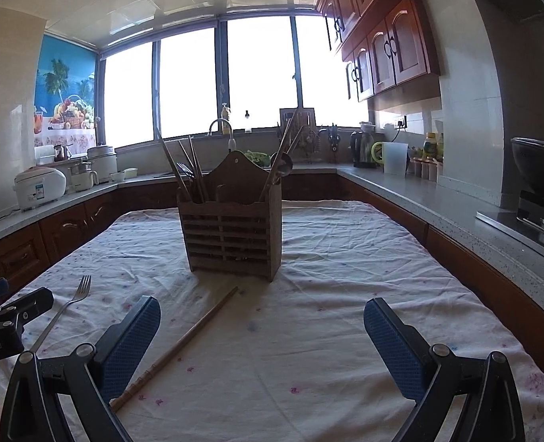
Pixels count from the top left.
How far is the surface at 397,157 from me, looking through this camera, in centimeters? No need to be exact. Depth: 100 centimeters.
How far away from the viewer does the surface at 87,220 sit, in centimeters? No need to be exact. It's roughly 112 centimeters from the lens.
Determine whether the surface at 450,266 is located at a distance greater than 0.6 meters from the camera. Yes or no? No
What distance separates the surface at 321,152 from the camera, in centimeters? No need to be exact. I'd estimate 173 centimeters.
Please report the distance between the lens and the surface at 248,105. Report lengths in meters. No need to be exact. About 1.95 meters.
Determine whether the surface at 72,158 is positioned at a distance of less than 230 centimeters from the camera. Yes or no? Yes
